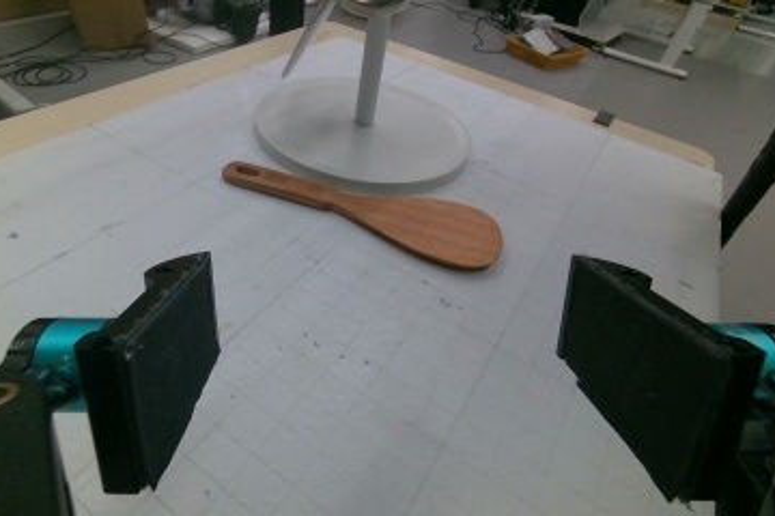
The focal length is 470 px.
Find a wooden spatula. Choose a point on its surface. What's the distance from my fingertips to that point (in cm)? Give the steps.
Where the fingertips would meet: at (384, 283), depth ≈ 11.2 cm
Wooden spatula: at (442, 231), depth ≈ 34.6 cm
Ahead = object depth - fingertip depth = 34.6 - 11.2 = 23.4 cm
Right of the fingertips ≈ 6.5 cm
Down from the fingertips ≈ -2.5 cm
Total distance = sqrt(ahead^2 + right^2 + down^2) = sqrt(23.4^2 + 6.5^2 + (-2.5)^2) = 24.4 cm
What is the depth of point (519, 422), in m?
0.24
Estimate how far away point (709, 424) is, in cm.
6.2
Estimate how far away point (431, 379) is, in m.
0.26
